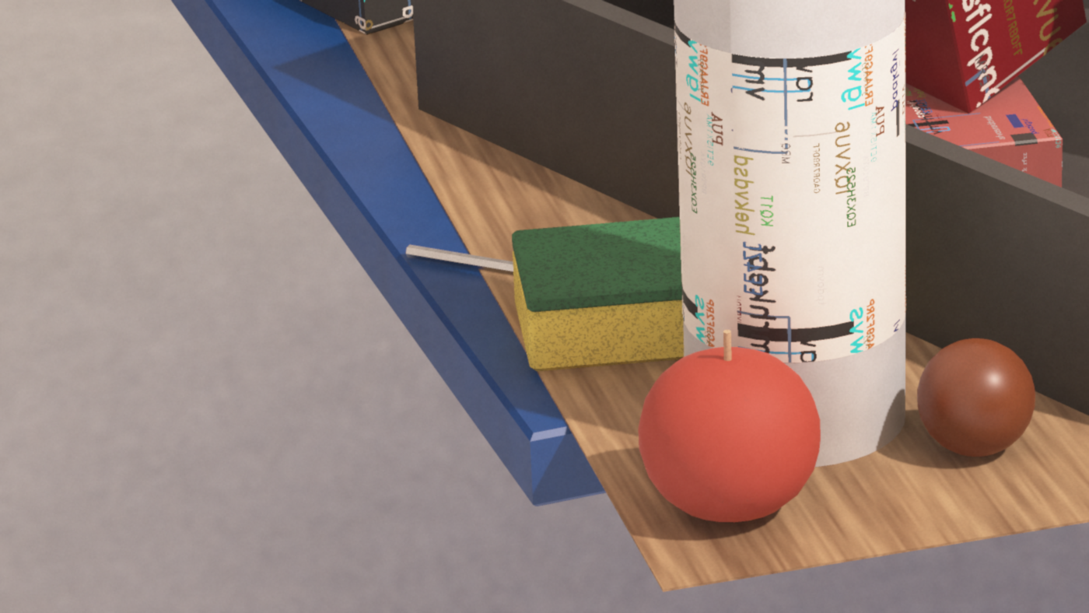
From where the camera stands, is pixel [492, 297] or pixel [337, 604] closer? pixel [492, 297]
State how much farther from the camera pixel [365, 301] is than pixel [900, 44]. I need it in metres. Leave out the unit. 1.61
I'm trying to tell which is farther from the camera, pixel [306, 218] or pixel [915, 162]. pixel [306, 218]
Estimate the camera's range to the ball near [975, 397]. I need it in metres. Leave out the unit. 1.39
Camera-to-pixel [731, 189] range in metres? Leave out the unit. 1.37
